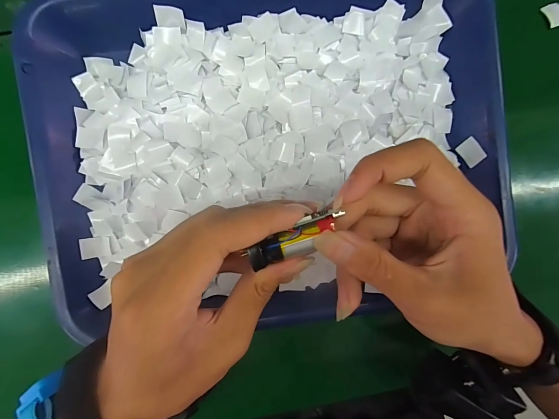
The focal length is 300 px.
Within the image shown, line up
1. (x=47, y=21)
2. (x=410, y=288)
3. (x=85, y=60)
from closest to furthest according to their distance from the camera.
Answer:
1. (x=410, y=288)
2. (x=47, y=21)
3. (x=85, y=60)

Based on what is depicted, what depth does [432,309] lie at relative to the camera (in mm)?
137

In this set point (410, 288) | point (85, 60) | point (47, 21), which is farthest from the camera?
point (85, 60)

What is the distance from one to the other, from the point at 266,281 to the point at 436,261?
0.087 metres

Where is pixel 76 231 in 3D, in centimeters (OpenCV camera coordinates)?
(-14.6, 1.6, 22.7)

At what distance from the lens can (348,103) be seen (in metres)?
0.231

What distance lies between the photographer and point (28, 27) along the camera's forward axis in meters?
0.214

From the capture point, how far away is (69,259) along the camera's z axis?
22.2 centimetres

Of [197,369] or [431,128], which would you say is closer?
[197,369]

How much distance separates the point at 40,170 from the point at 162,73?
10.8cm

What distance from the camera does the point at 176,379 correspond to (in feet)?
0.470

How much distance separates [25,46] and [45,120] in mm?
48

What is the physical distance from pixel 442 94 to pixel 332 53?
0.310ft

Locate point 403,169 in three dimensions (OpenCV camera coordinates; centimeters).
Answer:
(5.7, -1.8, 13.4)

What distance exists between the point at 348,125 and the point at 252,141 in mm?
76

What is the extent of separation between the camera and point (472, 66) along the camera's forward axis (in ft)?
0.731

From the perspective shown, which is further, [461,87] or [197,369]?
[461,87]

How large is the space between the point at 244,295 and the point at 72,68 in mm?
217

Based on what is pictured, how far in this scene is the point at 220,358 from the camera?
0.151 meters

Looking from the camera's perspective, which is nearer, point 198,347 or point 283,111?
point 198,347

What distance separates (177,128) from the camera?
0.772ft

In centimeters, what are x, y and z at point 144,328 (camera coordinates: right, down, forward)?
(-5.1, 4.5, 11.7)

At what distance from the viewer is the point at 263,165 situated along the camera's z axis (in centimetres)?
23.9
